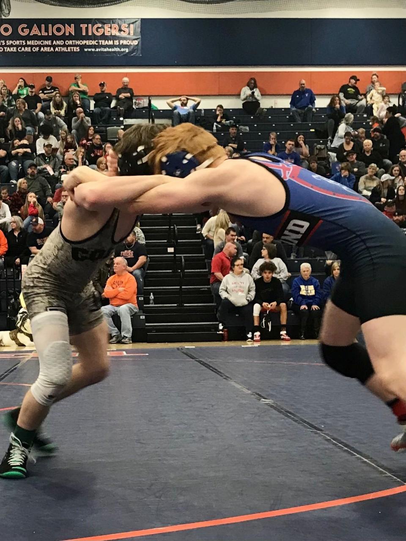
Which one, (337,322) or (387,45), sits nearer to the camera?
(337,322)

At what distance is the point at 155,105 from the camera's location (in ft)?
62.0

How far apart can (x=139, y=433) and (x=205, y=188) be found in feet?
5.79

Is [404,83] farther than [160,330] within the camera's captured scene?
Yes

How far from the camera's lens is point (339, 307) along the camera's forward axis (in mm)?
2797

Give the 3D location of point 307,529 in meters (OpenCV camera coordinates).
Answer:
(0.33, 0.83, 2.34)

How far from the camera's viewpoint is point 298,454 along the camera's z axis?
3.25 m

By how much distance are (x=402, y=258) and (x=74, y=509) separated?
1.43m

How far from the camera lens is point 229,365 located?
6.37 meters

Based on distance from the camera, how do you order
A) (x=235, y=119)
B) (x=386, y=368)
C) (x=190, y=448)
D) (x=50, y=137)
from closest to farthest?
(x=386, y=368) < (x=190, y=448) < (x=50, y=137) < (x=235, y=119)

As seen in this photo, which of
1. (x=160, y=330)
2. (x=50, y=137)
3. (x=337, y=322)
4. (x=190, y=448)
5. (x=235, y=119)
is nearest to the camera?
(x=337, y=322)

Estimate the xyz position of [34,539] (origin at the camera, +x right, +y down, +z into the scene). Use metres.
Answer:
(-0.52, 0.84, 2.27)

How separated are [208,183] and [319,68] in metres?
18.1

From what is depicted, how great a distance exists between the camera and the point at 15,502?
265cm

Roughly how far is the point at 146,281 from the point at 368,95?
30.1ft

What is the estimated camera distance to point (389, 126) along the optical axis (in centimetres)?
1481

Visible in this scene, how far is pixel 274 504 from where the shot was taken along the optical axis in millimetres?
2596

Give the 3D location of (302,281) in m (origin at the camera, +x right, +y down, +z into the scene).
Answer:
(1.29, 0.14, 9.46)

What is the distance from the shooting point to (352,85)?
1752 centimetres

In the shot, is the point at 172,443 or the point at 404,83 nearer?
the point at 172,443

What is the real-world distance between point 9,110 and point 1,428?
1194cm

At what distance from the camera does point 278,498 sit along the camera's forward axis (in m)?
2.66

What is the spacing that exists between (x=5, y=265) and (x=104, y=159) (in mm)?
2043
